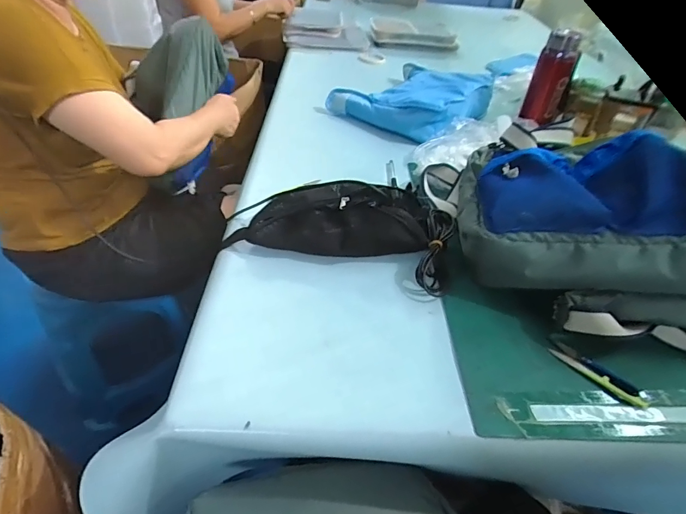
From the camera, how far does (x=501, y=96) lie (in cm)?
110.9

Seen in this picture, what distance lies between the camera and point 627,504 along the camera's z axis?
1.937 feet

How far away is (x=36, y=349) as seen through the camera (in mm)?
1204

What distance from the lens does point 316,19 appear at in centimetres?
155.1

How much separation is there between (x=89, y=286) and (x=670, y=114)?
1229 millimetres

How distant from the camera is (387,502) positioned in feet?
1.624

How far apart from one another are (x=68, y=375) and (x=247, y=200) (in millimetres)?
713

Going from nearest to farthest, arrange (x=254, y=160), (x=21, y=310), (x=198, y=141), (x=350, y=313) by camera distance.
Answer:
1. (x=350, y=313)
2. (x=198, y=141)
3. (x=254, y=160)
4. (x=21, y=310)

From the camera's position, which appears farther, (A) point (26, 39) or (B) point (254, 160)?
(B) point (254, 160)

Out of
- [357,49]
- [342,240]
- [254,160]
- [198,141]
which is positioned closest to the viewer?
[342,240]

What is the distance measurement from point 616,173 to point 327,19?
4.324 feet

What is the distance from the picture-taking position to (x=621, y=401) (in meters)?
0.467

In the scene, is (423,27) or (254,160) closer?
(254,160)

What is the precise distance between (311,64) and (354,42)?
0.230m

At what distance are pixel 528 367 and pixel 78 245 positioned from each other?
800 mm

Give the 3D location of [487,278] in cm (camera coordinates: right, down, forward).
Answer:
(20.5, 3.1, 56.7)

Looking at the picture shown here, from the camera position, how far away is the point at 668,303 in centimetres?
52.2

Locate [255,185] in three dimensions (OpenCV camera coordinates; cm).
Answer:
(-16.8, -13.6, 76.7)

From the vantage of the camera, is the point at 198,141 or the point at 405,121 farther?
the point at 405,121

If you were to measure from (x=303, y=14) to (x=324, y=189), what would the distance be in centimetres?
122.4

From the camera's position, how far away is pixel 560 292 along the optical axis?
0.544 metres

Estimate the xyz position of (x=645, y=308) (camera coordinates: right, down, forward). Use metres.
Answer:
(0.435, 0.075, 0.576)

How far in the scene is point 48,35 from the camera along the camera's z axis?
0.564 metres
